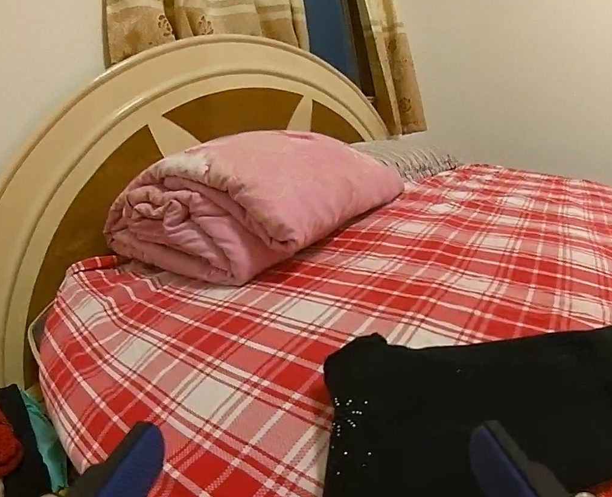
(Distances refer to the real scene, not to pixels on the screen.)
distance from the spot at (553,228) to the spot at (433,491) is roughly 640 millimetres
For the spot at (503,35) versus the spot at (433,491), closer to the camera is the spot at (433,491).
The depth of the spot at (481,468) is 84 millimetres.
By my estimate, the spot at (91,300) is 534 millimetres from the camera.
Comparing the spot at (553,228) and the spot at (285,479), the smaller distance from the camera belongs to the spot at (285,479).
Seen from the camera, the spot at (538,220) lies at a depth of 675 millimetres.
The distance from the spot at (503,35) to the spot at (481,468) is 2029 millimetres.
